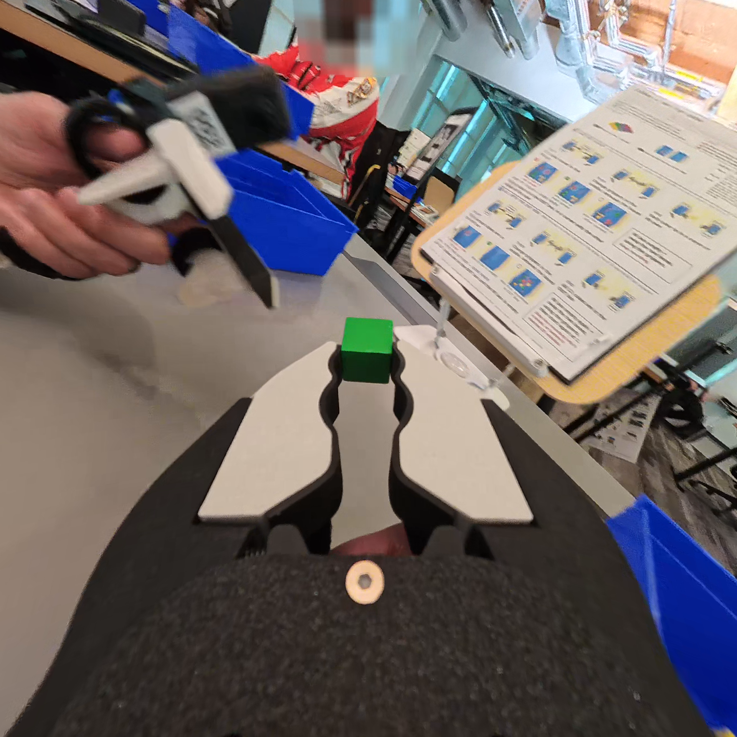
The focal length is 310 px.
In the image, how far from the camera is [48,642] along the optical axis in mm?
135

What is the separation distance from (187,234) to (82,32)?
1.935ft

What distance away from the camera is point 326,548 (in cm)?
22.5

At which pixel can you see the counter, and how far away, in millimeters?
(99, 399), 217 millimeters

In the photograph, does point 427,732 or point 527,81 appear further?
point 527,81

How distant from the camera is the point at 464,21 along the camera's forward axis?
4.721 metres

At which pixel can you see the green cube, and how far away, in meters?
(367,355), 0.122 meters

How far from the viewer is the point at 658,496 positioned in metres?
2.705

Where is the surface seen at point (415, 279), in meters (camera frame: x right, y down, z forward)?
(0.488, -0.933, 3.234)

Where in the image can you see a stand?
(578, 239)

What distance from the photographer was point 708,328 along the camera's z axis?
50.15 inches

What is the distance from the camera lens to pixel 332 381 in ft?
0.333

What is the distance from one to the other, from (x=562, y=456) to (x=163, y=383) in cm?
60.7

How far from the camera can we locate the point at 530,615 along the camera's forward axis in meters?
0.046

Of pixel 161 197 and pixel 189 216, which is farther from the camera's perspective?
pixel 189 216

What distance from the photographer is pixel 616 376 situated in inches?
14.60

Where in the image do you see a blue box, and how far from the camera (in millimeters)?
[287,227], 428 millimeters

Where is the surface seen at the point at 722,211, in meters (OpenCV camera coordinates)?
(0.443, -0.196, 0.386)

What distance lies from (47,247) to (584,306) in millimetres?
512

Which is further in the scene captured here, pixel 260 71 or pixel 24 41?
pixel 24 41

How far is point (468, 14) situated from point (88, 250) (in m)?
7.259
